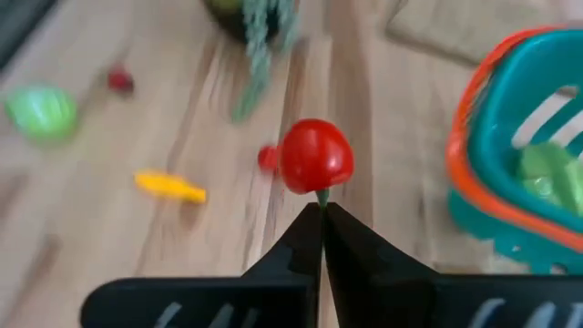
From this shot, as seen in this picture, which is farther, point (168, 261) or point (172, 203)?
point (172, 203)

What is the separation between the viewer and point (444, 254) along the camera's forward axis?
227 mm

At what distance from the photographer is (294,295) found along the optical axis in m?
0.035

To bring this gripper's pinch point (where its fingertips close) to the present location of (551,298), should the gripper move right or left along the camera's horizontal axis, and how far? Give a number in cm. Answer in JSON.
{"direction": "right", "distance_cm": 2.0}

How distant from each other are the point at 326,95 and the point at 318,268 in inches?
10.24

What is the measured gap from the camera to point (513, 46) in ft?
0.686

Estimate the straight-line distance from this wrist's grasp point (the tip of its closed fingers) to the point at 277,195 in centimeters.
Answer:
14.6

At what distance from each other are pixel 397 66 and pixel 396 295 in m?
0.317

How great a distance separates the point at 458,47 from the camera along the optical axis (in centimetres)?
32.1

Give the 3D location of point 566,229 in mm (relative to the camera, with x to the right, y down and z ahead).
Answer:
(127, 31, 138)

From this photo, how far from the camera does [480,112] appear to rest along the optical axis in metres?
0.183

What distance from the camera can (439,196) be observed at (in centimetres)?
25.0

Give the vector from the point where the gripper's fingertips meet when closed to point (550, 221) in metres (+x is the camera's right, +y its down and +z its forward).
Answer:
(0.112, 0.010, 0.032)

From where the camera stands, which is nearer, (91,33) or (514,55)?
(514,55)

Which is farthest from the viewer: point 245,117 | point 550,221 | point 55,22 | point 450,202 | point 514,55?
point 55,22

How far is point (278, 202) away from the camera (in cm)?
24.9

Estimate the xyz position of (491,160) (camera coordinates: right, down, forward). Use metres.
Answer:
(0.106, -0.002, 0.161)

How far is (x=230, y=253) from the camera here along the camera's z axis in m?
0.229

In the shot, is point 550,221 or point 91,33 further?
point 91,33

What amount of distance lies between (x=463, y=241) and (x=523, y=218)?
0.307 ft

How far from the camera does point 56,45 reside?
34.7cm

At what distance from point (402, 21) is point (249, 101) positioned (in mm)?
200

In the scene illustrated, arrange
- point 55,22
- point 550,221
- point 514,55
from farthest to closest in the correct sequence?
1. point 55,22
2. point 514,55
3. point 550,221

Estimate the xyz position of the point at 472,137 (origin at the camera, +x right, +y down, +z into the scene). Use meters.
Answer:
(0.104, -0.016, 0.175)

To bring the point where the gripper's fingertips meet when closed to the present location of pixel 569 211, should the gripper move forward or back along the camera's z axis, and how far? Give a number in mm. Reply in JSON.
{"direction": "forward", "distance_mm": 31}

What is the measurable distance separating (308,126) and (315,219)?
1.37 inches

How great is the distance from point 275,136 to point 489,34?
0.884ft
